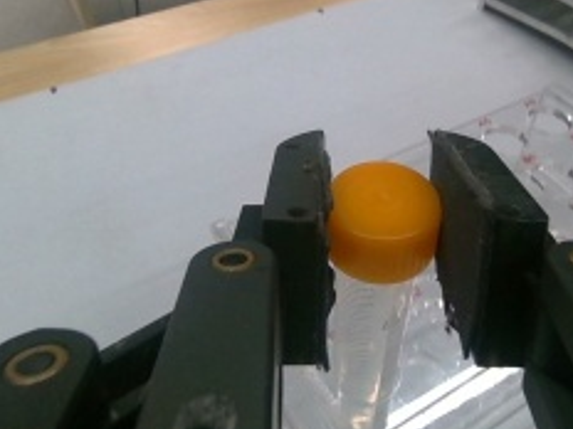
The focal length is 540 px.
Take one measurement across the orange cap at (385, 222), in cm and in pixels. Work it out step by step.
Physical size ~ 2.1 cm
Endpoints: (385, 163), (385, 282)
Size in pixels = 282 - 163 = 119 px
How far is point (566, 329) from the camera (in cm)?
6.5
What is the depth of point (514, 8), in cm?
38.7
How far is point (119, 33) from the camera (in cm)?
43.2
